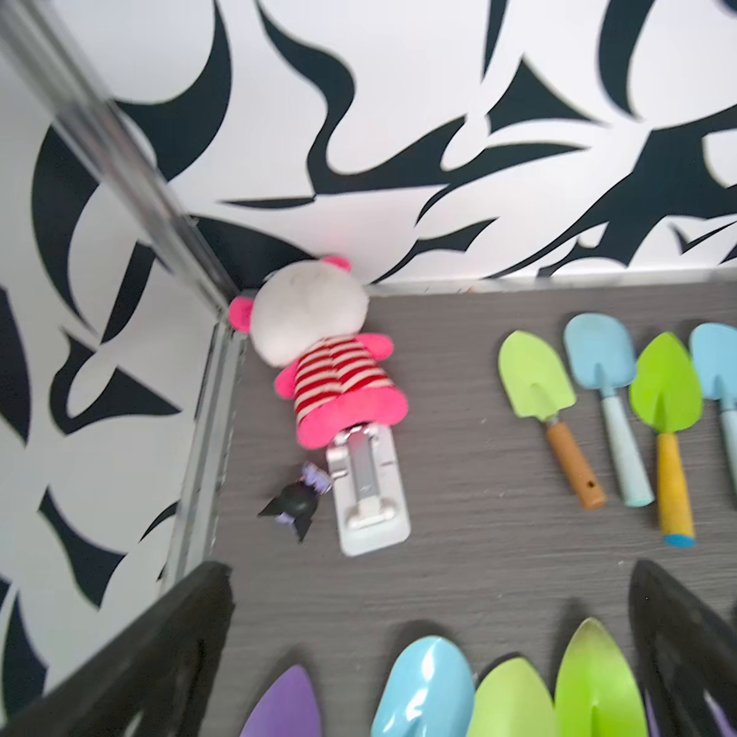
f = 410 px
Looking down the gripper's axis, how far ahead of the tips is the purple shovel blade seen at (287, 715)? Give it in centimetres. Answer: 11.2
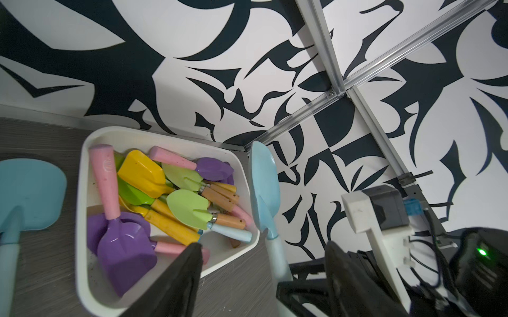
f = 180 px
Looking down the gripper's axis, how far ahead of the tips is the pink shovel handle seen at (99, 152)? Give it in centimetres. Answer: 15.1
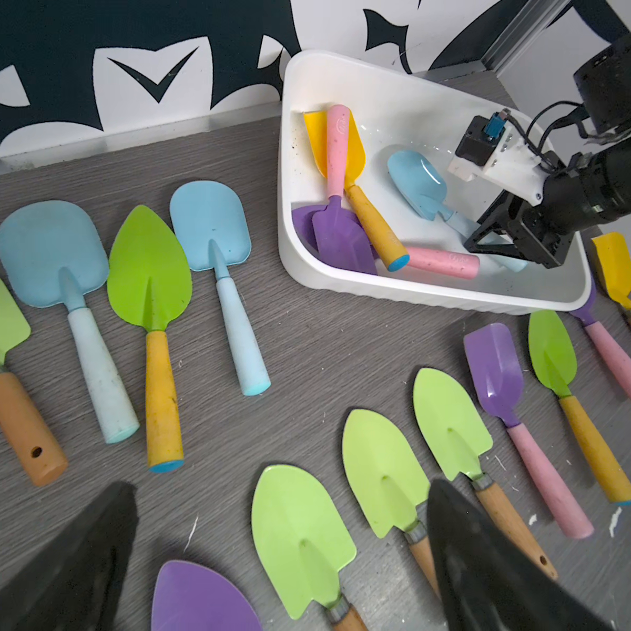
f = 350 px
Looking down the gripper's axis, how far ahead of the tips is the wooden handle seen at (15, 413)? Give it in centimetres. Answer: 12.2
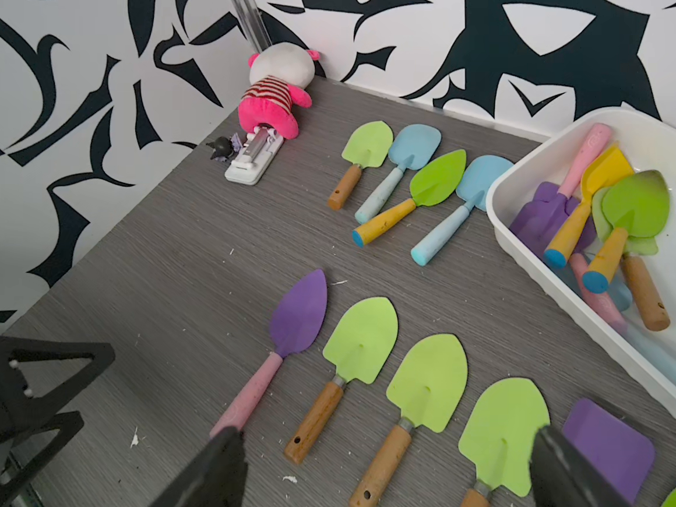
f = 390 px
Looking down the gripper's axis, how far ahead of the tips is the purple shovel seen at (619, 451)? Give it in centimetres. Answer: 16.3
